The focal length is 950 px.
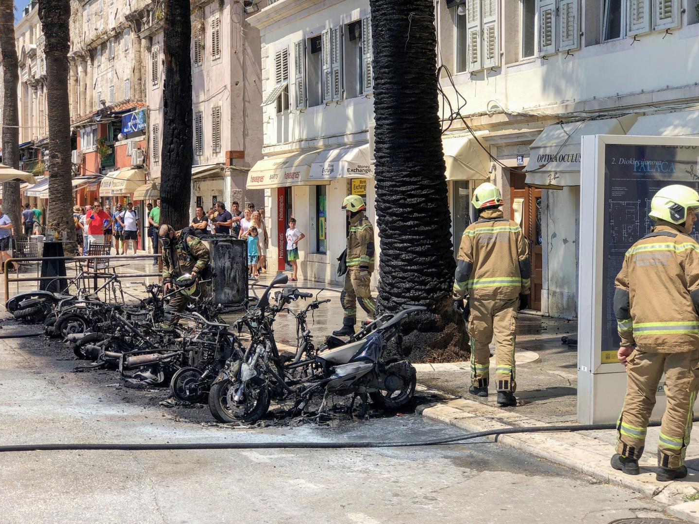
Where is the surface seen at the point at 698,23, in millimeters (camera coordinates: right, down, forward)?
(4434, -3029, 12038)

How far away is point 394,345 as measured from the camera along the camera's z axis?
9.92 metres

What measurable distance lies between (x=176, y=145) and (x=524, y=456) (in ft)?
31.8

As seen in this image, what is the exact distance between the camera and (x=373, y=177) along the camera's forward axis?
1930 cm

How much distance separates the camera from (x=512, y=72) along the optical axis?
51.0 ft

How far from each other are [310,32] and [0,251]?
376 inches

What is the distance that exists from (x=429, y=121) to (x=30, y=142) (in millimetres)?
55332

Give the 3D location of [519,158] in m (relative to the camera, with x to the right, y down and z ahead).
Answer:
(2.77, -1.68, 15.45)

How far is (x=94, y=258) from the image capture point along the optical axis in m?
14.6

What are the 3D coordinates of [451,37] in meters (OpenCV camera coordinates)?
(1.88, -4.14, 17.42)

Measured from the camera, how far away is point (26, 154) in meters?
63.7

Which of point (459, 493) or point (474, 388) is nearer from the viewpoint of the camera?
point (459, 493)

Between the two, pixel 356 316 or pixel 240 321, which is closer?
pixel 240 321

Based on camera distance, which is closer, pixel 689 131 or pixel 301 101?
pixel 689 131

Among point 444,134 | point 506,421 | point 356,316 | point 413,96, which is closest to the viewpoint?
point 506,421

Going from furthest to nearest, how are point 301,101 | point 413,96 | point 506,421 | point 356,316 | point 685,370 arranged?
1. point 301,101
2. point 356,316
3. point 413,96
4. point 506,421
5. point 685,370

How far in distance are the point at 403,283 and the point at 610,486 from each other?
4.56m

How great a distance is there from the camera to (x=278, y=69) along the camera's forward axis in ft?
80.4

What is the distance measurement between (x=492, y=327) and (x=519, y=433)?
1361 mm

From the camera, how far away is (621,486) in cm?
566

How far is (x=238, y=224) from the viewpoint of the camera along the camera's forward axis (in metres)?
25.2

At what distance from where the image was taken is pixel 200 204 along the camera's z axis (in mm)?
33461

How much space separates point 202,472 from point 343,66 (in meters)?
16.1
